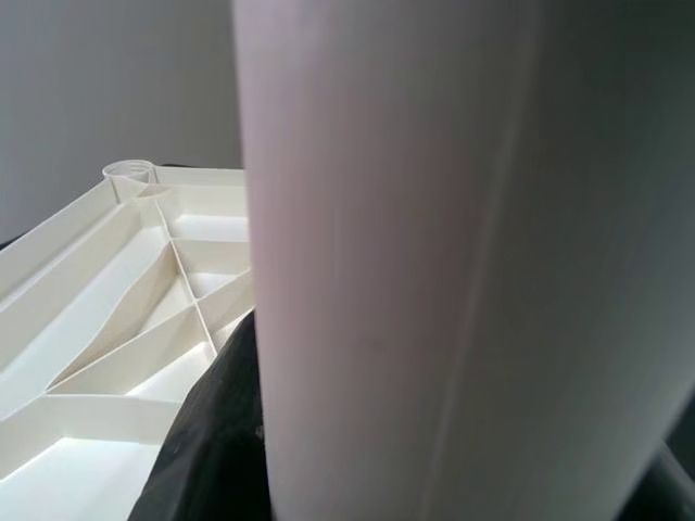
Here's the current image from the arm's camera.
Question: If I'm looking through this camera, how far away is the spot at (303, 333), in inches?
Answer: approximately 2.3 in

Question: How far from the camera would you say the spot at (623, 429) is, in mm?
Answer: approximately 61 mm

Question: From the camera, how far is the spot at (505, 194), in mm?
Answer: approximately 47 mm

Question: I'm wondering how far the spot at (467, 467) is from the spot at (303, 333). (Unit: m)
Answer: approximately 0.030 m

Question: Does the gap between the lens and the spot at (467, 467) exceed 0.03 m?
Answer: yes

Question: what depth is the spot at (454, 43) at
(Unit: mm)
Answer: approximately 43 mm

